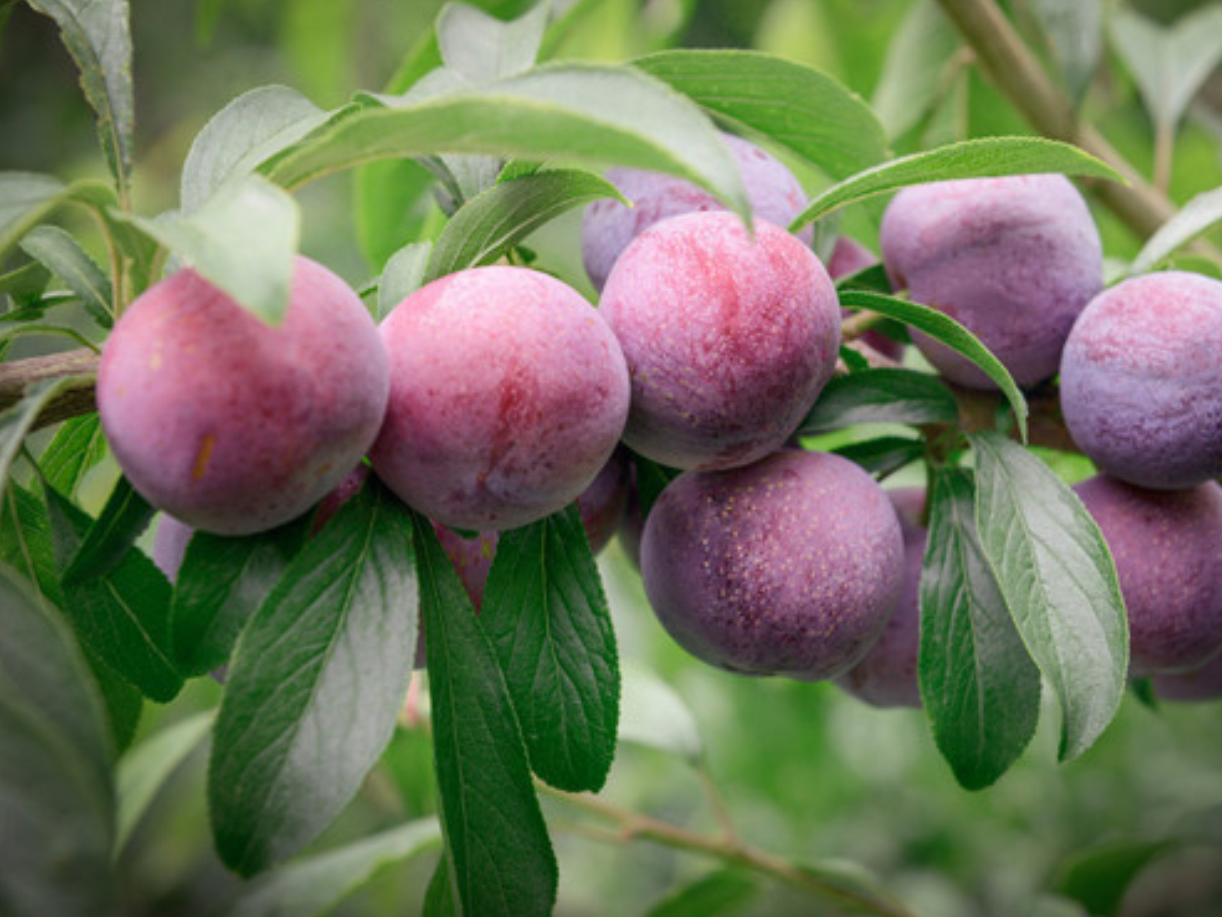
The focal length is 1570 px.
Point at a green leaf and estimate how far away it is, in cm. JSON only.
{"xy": [527, 130], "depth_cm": 25.3}
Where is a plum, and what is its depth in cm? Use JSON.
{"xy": [242, 398], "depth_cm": 25.9}
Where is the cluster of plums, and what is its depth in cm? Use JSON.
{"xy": [733, 416], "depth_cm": 29.8}
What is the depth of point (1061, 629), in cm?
29.7
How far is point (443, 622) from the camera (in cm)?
30.2
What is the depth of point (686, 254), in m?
0.299
